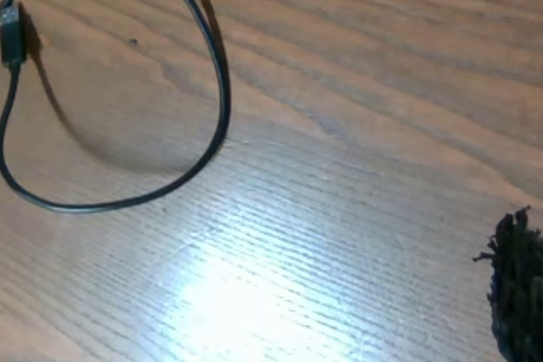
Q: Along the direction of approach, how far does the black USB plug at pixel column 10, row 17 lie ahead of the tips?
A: 261mm
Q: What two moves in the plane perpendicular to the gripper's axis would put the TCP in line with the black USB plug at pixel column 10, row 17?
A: Left 127mm; down 23mm
